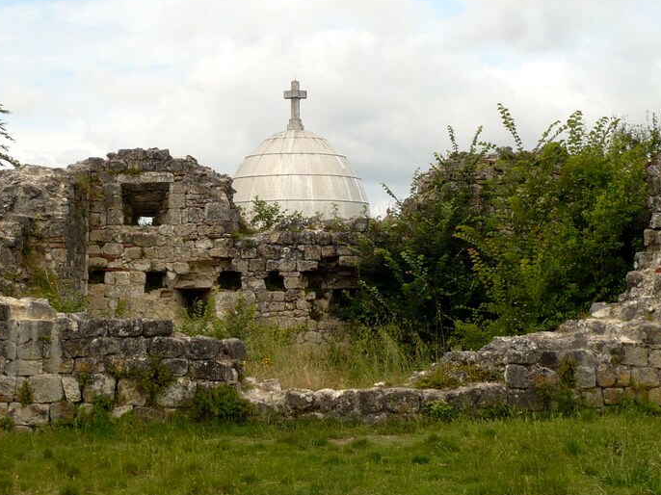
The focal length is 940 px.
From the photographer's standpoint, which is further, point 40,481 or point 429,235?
point 429,235

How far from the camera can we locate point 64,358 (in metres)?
10.5

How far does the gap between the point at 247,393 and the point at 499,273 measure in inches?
182

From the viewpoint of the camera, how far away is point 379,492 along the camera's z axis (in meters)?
8.04

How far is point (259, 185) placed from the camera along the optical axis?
89.9ft

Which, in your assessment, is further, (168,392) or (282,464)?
(168,392)

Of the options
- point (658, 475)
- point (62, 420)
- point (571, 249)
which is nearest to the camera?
point (658, 475)

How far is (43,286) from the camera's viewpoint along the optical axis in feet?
46.5

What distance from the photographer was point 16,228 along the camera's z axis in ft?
44.7

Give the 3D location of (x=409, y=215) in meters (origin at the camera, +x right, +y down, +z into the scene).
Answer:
(1.34, -0.56, 16.14)

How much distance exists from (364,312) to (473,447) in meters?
6.90

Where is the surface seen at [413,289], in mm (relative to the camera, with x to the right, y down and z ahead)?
(1366, 681, 15548)

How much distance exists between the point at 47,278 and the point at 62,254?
0.58 metres

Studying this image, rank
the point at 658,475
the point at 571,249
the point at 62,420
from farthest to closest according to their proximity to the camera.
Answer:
the point at 571,249
the point at 62,420
the point at 658,475

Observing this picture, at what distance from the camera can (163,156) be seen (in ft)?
55.7

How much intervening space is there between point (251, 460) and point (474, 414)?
279 cm

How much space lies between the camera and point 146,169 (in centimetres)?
1696

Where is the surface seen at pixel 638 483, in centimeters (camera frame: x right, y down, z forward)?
(251, 192, 789)

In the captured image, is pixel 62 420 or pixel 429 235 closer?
pixel 62 420

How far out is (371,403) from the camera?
10.6 meters

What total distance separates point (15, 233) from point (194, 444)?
217 inches

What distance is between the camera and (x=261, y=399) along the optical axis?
1070 centimetres

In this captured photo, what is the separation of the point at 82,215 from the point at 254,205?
11.3ft
